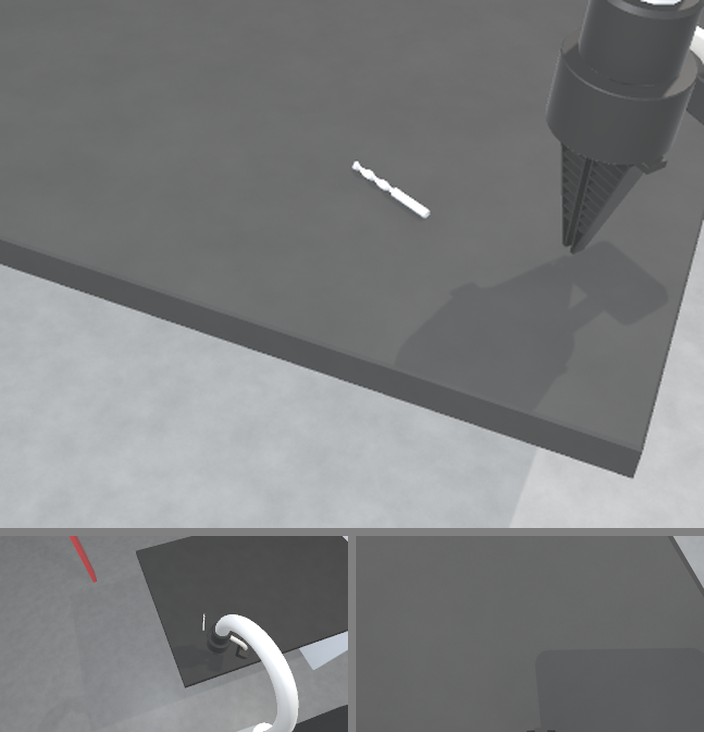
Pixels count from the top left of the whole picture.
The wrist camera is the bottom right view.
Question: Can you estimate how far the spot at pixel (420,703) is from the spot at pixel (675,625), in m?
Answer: 0.108 m

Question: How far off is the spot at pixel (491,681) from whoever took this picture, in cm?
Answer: 11.7 cm

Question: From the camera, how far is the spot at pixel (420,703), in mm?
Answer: 124 mm

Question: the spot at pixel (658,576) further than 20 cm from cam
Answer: no

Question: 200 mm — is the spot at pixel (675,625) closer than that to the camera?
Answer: yes

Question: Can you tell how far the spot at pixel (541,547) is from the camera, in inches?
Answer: 3.8 in

